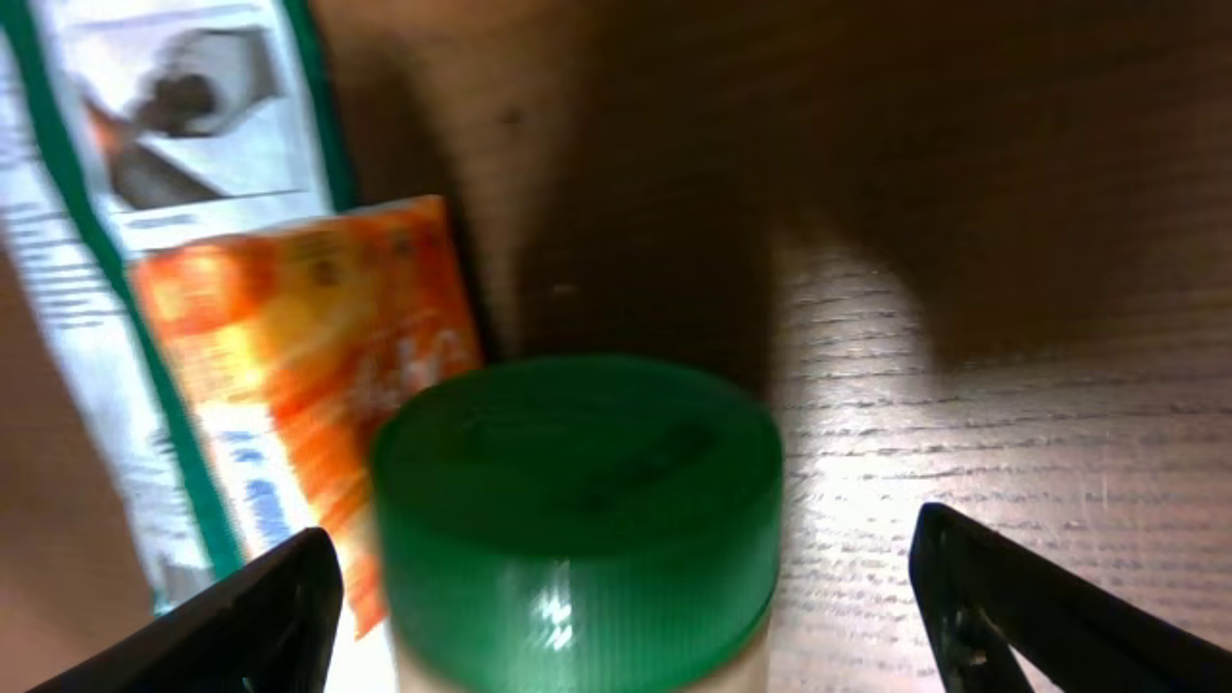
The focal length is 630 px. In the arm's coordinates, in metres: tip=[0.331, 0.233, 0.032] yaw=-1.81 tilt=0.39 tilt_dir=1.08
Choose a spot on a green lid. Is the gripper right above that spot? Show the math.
Green lid: pixel (580, 472)
Where the gripper would land: (609, 573)
Error right in the image ≈ -0.003 m
Error up in the image ≈ 0.018 m
Image right, in the arm's axes = (cos(yaw), sin(yaw)) = (cos(-1.81), sin(-1.81)) = (-0.237, -0.972)
Image up, in the arm's axes = (-sin(yaw), cos(yaw)) = (0.972, -0.237)
Move = error right * image right + error up * image up = -0.003 * (-0.237, -0.972) + 0.018 * (0.972, -0.237) = (0.018, -0.001) m
Target = tip + move = (0.331, 0.233) + (0.018, -0.001) = (0.349, 0.232) m
Length of the move = sqrt(0.018^2 + (-0.001)^2) = 0.018 m
Lined up (within 0.02 m)? 0.018 < 0.02, so yes
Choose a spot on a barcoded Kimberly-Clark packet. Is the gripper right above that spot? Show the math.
Barcoded Kimberly-Clark packet: pixel (174, 145)
Where the gripper would land: (609, 573)
Error right in the image ≈ -0.112 m
Error up in the image ≈ 0.060 m
Image right, in the arm's axes = (cos(yaw), sin(yaw)) = (cos(-1.81), sin(-1.81)) = (-0.237, -0.972)
Image up, in the arm's axes = (-sin(yaw), cos(yaw)) = (0.972, -0.237)
Move = error right * image right + error up * image up = -0.112 * (-0.237, -0.972) + 0.060 * (0.972, -0.237) = (0.085, 0.095) m
Target = tip + move = (0.331, 0.233) + (0.085, 0.095) = (0.416, 0.328) m
Length of the move = sqrt(0.085^2 + 0.095^2) = 0.127 m
Lined up (within 0.02 m)? 0.127 >= 0.02, so no
